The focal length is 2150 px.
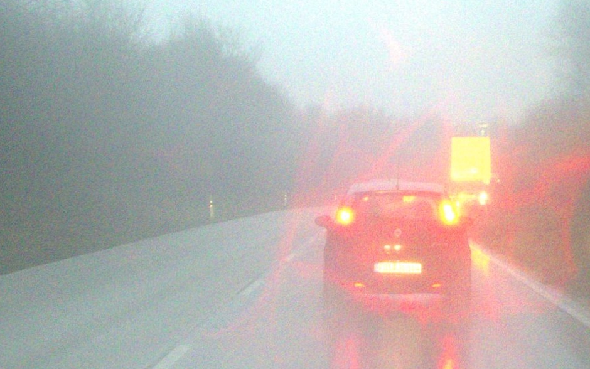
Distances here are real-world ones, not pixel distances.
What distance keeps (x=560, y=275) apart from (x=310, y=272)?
6699 millimetres

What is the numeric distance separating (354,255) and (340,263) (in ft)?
0.55

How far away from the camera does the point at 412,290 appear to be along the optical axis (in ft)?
75.4

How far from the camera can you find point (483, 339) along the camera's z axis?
22.9 m

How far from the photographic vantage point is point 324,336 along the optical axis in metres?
23.0

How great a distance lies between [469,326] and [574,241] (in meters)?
6.47

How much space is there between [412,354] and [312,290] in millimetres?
1319

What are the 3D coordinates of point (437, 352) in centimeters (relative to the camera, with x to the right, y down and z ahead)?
(151, 178, 2292)

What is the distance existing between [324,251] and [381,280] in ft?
2.30

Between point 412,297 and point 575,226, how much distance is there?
6.42 metres

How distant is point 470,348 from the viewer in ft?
75.6

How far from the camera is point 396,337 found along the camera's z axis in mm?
23006

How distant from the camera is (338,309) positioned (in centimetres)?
2299

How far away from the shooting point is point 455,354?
75.7ft

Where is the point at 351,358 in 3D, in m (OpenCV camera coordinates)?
(0.61, 1.86, 23.07)

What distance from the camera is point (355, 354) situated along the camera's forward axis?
75.6ft

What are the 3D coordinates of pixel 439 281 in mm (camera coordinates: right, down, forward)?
(1545, 1031, 23027)

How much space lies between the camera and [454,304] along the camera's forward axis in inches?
905
